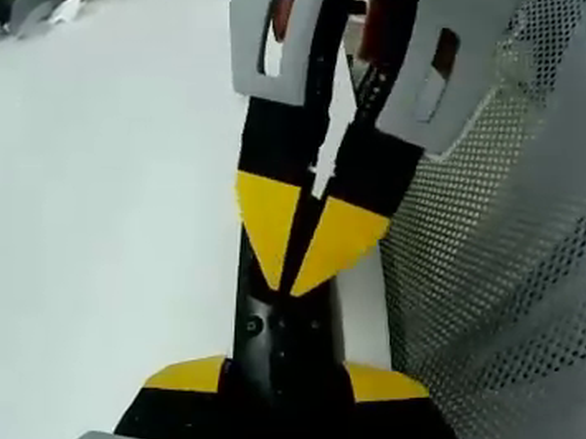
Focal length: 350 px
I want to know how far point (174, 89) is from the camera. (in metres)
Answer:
0.249 m
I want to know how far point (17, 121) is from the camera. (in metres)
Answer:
0.228 m
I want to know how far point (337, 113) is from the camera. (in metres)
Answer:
0.234 m
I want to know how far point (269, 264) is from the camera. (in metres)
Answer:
0.112 m
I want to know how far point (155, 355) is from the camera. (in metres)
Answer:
0.127 m
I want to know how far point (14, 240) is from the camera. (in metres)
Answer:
0.155 m
